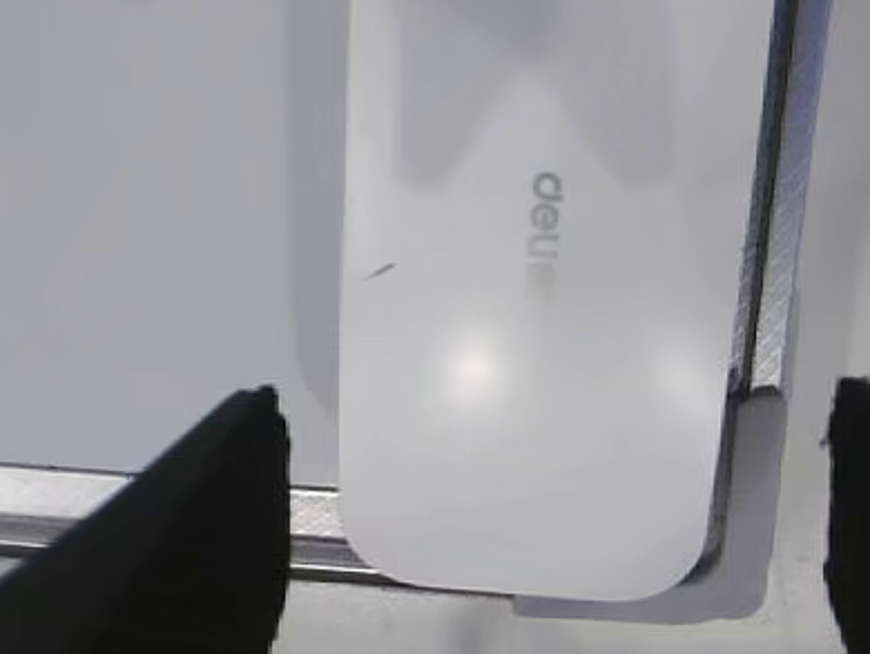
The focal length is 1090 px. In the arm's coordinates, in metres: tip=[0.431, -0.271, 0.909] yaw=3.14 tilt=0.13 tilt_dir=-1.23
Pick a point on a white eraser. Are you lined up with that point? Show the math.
White eraser: pixel (552, 175)
Going straight down, the gripper lands at: (559, 301)
Error right in the image ≈ -0.001 m
Error up in the image ≈ 0.019 m
Image right, in the arm's axes = (cos(yaw), sin(yaw)) = (cos(3.14), sin(3.14)) = (-1.000, 0.002)
Image up, in the arm's axes = (-sin(yaw), cos(yaw)) = (-0.002, -1.000)
Move = error right × image right + error up × image up = -0.001 × (-1.000, 0.002) + 0.019 × (-0.002, -1.000) = (0.001, -0.019) m
Goal = tip + move = (0.431, -0.271) + (0.001, -0.019) = (0.432, -0.290) m
Length of the move = √(0.001² + (-0.019)²) = 0.019 m
Lined up (within 0.02 m)? 0.019 < 0.02, so yes
